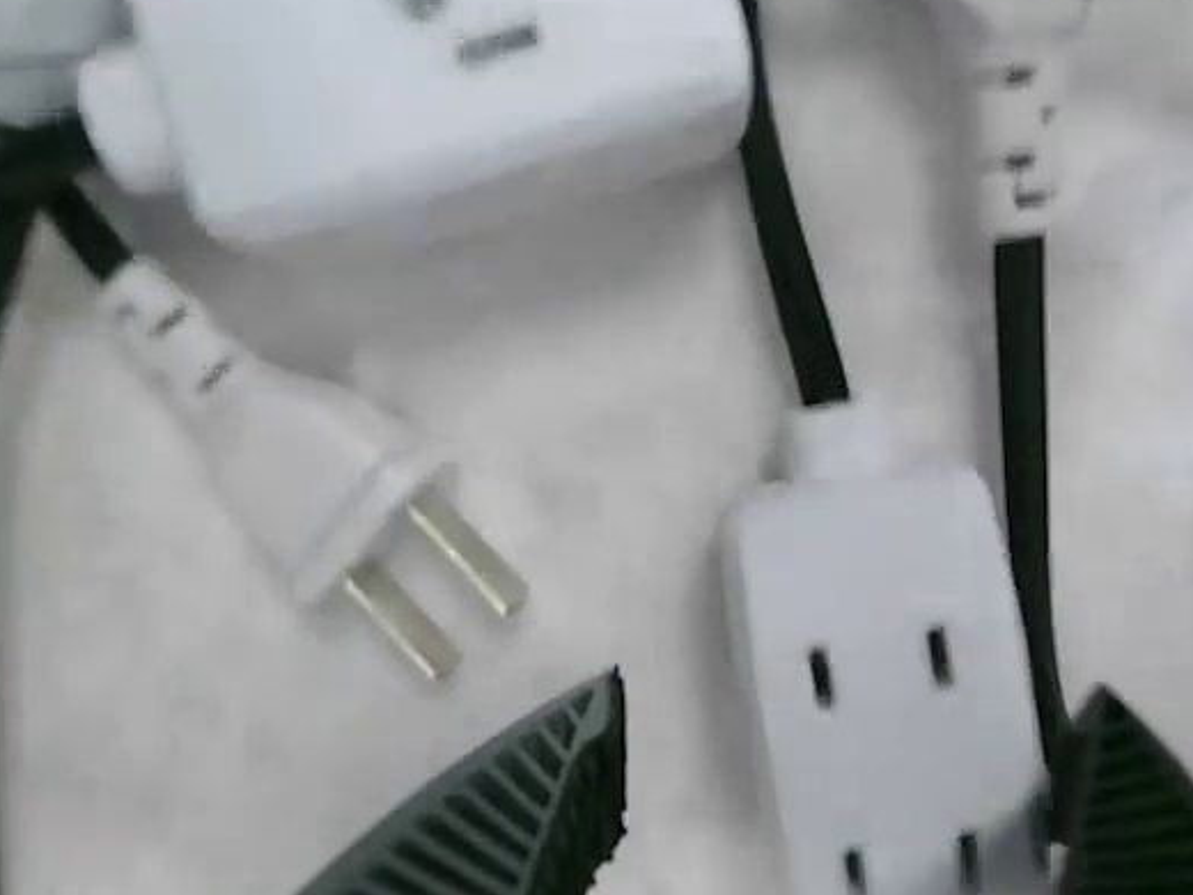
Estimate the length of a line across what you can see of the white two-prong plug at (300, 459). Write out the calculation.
Real size ≈ 1.8 cm
Edges: (233, 510), (373, 406)
Apparent size = √((373 − 233)² + (510 − 406)²) = 174 px
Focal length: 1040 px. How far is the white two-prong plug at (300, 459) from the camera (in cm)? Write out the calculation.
Distance from the camera = focal length × real size ÷ apparent size = 1040 × 1.8 ÷ 174 = 10.8 cm
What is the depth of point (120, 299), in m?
0.103
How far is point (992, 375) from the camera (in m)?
0.108
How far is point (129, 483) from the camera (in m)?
0.113
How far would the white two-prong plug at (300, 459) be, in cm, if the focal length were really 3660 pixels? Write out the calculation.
Distance from the camera = focal length × real size ÷ apparent size = 3660 × 1.8 ÷ 174 = 37.9 cm
